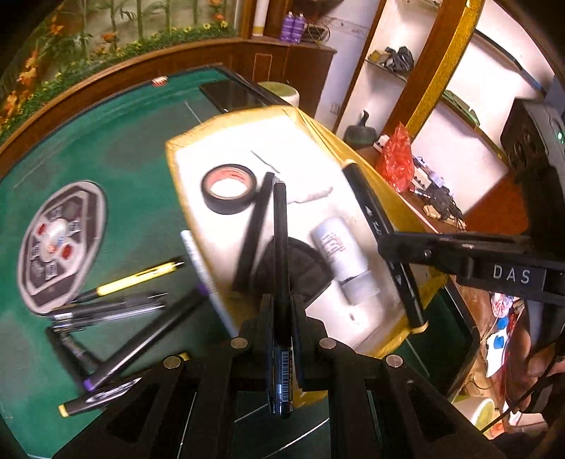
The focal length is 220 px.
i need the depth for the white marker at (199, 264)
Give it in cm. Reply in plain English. Approximately 18.7 centimetres.
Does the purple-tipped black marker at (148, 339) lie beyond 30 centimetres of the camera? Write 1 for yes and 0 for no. 0
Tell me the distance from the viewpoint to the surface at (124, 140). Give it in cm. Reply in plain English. The surface at (124, 140) sits about 25.7 centimetres away.
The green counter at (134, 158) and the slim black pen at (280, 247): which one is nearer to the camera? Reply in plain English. It's the slim black pen.
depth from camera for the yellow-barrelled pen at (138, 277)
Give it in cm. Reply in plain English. Close to 16.6 centimetres.
